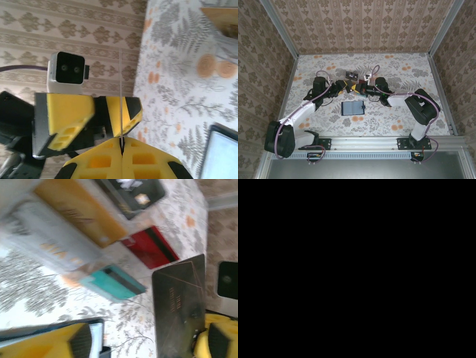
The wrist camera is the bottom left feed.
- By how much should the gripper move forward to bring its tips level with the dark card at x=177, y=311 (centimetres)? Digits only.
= 1.5
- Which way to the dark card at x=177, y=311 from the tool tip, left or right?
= right
